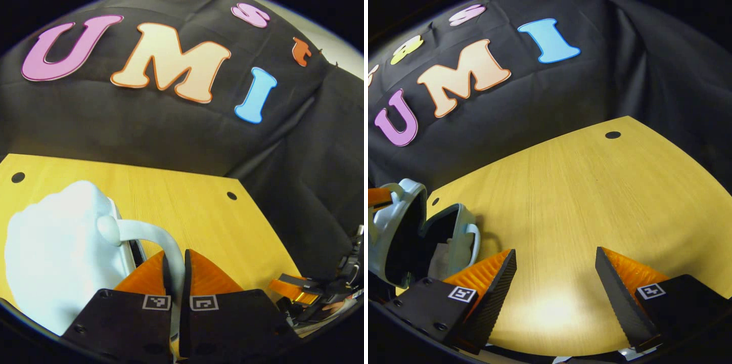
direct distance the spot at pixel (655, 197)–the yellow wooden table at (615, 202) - 0.087m
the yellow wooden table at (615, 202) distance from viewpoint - 0.317m
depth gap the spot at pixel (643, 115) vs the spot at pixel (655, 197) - 0.323m
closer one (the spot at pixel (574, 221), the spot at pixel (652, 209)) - The spot at pixel (652, 209)
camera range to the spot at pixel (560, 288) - 0.223m
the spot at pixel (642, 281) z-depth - 0.075m
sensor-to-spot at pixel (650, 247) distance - 0.215m
